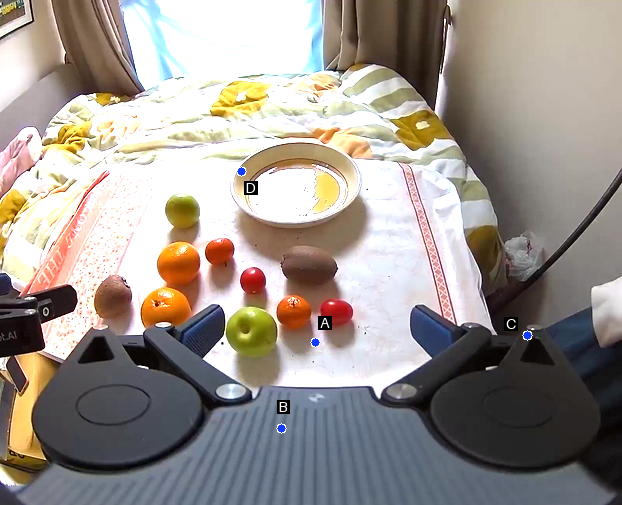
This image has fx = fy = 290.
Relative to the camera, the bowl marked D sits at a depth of 45.1 cm.
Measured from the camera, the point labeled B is 4.6 cm away.
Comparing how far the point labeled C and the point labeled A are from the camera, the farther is the point labeled A.
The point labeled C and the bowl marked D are 44.7 cm apart.
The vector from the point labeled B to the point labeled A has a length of 26.9 cm.
